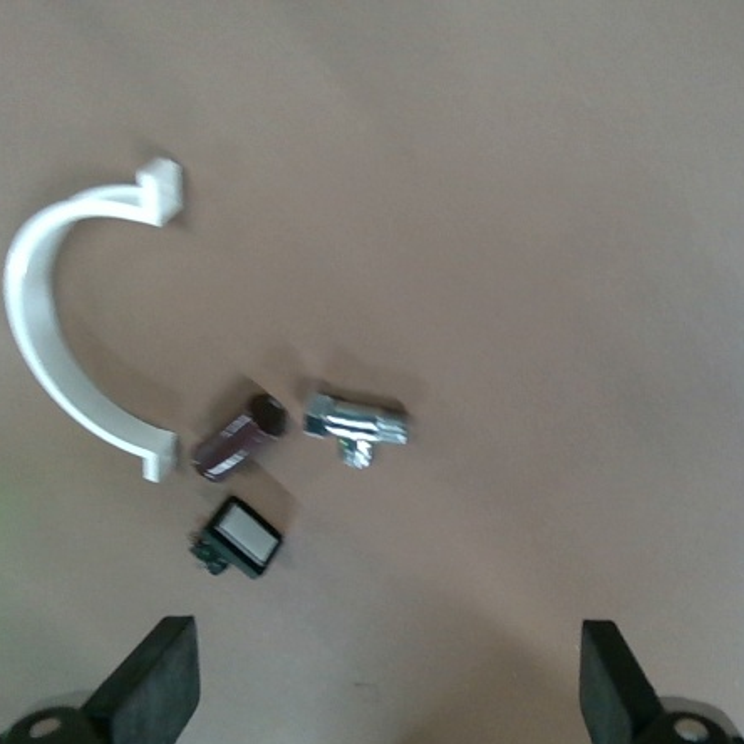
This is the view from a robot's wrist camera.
Prompt: Determine the displacement, expressed in the gripper frame, that brings the fingertips to the white curved clip at (32,309).
Response: Left by 0.220 m / up by 0.101 m / forward by 0.219 m.

